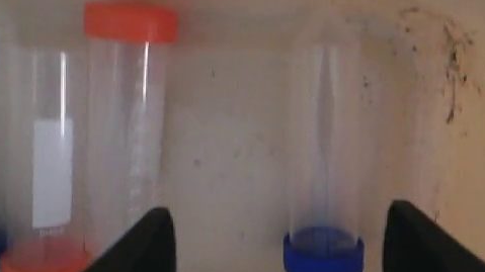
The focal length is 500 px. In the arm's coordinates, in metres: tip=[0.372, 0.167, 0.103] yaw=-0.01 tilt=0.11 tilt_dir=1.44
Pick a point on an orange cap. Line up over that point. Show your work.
Orange cap: at (112, 20)
Going straight down, the gripper lands at: (271, 126)
Error right in the picture ≈ -0.062 m
Error up in the picture ≈ 0.043 m
Picture right, in the arm's axes = (cos(yaw), sin(yaw)) = (cos(-0.01), sin(-0.01)) = (1.000, -0.010)
Picture up, in the arm's axes = (-sin(yaw), cos(yaw)) = (0.010, 1.000)
Move = error right × picture right + error up × picture up = -0.062 × (1.000, -0.010) + 0.043 × (0.010, 1.000) = (-0.062, 0.044) m
New position = tip + move = (0.372, 0.167) + (-0.062, 0.044) = (0.310, 0.211) m
Distance to move = √((-0.062)² + 0.044²) = 0.076 m
Lined up to begin with (within 0.02 m)? 0.076 ≥ 0.02, so no
